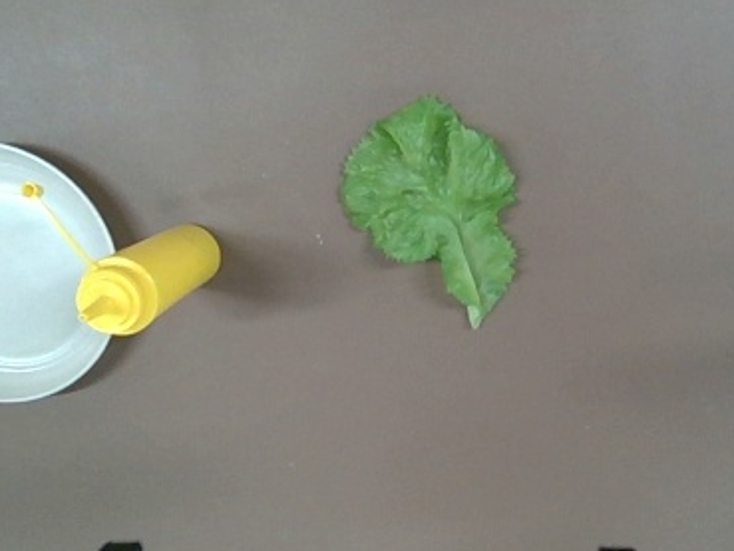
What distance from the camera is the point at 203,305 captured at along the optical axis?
1.996 ft

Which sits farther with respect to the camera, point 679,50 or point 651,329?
point 651,329

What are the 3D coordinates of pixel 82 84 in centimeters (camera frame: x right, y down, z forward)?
(-20.8, -14.0, 58.3)

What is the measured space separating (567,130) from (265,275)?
0.826 feet

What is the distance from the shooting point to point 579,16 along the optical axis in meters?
0.537

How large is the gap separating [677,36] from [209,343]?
417 millimetres

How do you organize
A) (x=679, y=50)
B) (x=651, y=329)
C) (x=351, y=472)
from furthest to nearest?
(x=351, y=472), (x=651, y=329), (x=679, y=50)

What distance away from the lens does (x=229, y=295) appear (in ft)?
1.985

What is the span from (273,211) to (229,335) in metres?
0.104

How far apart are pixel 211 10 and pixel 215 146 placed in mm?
96

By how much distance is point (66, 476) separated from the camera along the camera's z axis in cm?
65.0

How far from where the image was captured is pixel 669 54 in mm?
536

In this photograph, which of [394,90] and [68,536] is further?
[68,536]

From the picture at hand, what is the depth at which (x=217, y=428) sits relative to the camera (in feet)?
2.060

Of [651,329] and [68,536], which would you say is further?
[68,536]

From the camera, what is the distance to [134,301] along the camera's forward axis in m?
0.452

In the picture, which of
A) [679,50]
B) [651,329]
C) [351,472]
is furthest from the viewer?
[351,472]

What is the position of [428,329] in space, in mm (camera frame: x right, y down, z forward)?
(48, 41, 595)

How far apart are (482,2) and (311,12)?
0.122 meters

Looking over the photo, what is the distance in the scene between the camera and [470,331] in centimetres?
59.2

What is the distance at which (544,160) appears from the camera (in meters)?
0.560

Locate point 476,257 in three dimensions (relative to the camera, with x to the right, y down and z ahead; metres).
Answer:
(0.081, -0.013, 0.564)

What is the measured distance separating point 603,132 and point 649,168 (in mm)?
43
